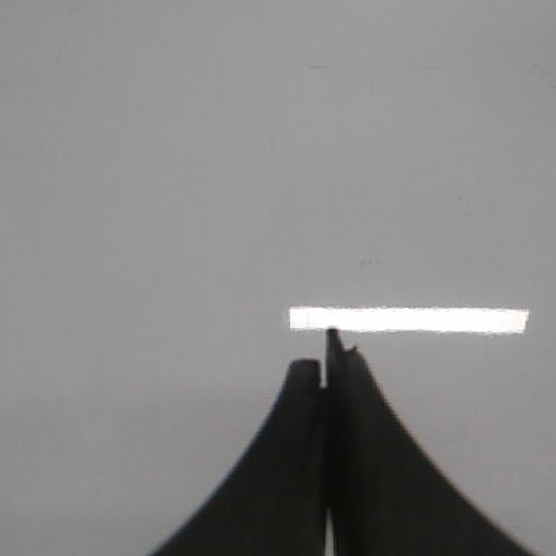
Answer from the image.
| the whiteboard near [78, 145] offset from gripper (L/R) | 12 centimetres to the left |
